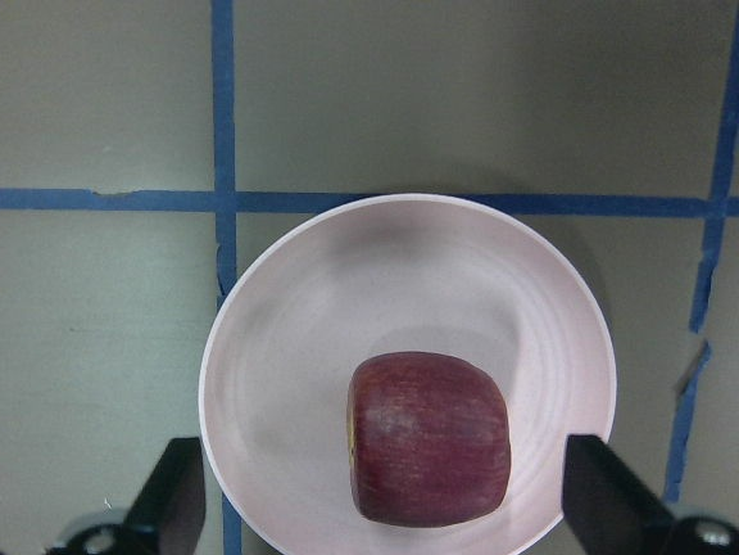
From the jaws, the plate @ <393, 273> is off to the right as seen in the photo.
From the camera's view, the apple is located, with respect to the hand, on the right.
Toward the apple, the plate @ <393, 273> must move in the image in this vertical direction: down.
